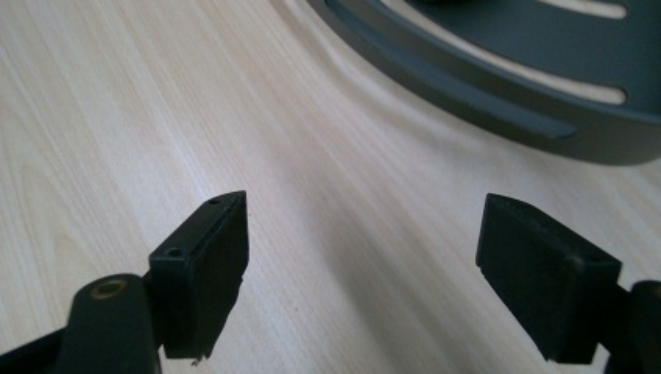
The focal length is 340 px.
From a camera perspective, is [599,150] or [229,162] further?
[229,162]

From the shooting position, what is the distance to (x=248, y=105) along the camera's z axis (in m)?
0.163

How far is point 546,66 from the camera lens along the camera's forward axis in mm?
148

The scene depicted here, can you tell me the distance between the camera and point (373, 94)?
15.6 cm

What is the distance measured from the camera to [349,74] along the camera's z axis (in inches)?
6.27

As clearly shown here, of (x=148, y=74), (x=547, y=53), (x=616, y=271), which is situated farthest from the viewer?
(x=148, y=74)

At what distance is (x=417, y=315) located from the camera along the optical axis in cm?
13.6

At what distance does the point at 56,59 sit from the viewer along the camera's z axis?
18.2 cm

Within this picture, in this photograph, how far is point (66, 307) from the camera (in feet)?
0.511

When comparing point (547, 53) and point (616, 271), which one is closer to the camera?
point (616, 271)

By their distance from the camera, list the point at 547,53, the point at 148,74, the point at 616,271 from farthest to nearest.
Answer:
the point at 148,74
the point at 547,53
the point at 616,271

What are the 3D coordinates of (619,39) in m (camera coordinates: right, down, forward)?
(0.125, -0.063, 0.145)

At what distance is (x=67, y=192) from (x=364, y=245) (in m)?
0.147

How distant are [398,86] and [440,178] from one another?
0.047 metres

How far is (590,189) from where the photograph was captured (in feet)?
0.448

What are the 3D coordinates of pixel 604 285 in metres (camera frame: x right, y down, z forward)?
(0.050, 0.018, 0.061)

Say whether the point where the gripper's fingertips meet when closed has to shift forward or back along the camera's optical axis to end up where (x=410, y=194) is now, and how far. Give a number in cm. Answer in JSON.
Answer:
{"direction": "forward", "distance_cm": 3.3}

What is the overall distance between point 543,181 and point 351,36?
0.340 feet

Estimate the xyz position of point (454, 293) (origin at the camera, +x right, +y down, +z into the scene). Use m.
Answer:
(0.050, 0.043, 0.136)

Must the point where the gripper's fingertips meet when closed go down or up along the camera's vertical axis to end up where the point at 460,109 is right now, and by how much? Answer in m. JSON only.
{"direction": "up", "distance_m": 0.039}

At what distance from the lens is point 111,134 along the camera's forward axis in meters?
0.169

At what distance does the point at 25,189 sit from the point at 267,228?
128 millimetres

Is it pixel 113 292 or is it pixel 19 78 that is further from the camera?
pixel 19 78

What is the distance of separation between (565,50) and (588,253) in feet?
0.409

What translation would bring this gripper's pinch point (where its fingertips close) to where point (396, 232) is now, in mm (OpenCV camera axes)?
(19, 13, 31)

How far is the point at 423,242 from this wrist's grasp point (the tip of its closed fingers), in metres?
0.045
